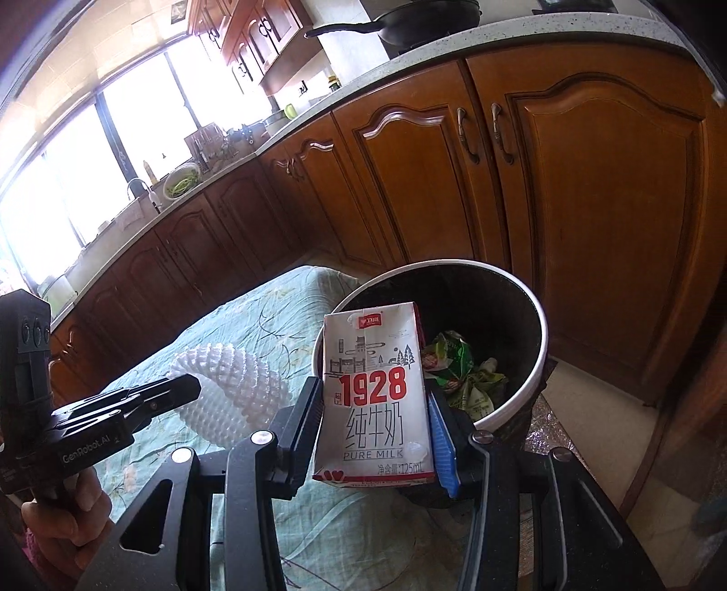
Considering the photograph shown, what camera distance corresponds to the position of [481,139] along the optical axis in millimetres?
397

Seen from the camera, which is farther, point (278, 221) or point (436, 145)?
point (278, 221)

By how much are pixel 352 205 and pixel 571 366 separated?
2.782 ft

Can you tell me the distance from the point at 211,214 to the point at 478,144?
1402 millimetres

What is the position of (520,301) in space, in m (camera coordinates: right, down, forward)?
(0.137, -0.010, 0.228)

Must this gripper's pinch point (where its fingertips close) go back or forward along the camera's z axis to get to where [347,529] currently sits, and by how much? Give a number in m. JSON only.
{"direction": "forward", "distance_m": 0.020}

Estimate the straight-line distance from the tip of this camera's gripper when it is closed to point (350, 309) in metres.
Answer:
0.165

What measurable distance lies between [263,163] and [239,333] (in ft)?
4.275

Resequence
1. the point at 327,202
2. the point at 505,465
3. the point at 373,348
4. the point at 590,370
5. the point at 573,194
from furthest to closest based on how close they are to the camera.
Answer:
the point at 327,202 → the point at 590,370 → the point at 573,194 → the point at 373,348 → the point at 505,465

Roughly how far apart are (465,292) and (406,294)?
2.58 inches

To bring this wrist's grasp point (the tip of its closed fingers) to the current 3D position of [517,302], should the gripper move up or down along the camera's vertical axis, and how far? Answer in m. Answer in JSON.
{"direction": "up", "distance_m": 0.045}

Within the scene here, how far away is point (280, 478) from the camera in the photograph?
0.067 metres

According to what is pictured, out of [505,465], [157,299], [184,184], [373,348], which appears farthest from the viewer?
[184,184]

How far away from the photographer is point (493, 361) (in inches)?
11.77

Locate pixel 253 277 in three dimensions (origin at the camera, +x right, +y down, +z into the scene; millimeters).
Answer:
(-691, -210, 1562)

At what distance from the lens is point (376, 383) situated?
116 millimetres

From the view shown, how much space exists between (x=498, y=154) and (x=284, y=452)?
524 millimetres

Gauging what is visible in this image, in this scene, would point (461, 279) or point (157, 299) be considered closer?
point (461, 279)

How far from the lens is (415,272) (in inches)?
11.76

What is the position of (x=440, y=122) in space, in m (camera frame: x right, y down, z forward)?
(0.137, -0.366, 0.440)

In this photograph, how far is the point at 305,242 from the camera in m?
1.617

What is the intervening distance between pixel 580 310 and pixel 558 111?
387 mm

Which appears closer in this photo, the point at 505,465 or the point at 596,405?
the point at 505,465

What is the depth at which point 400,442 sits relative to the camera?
9.8 centimetres

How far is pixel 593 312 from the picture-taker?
0.430 m

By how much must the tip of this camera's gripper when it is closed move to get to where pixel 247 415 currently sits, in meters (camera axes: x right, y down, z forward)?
(-0.080, 0.030, 0.030)

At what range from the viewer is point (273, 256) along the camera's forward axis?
5.210ft
